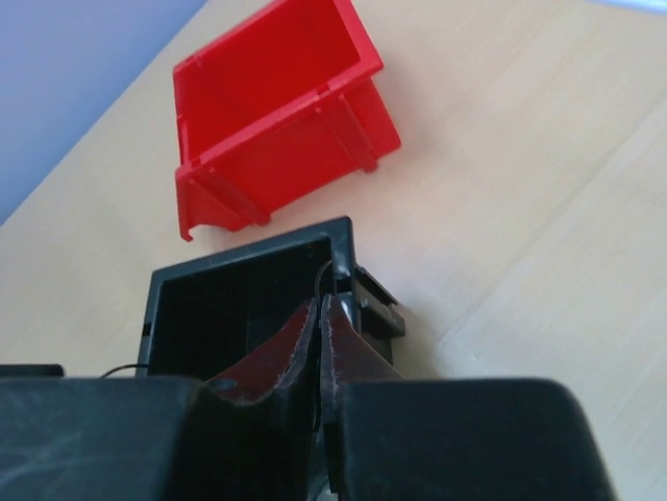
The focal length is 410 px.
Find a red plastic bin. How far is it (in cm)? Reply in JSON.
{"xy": [281, 112], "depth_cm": 23.3}
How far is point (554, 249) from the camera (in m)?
0.214
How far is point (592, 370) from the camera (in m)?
0.186
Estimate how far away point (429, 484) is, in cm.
2.9
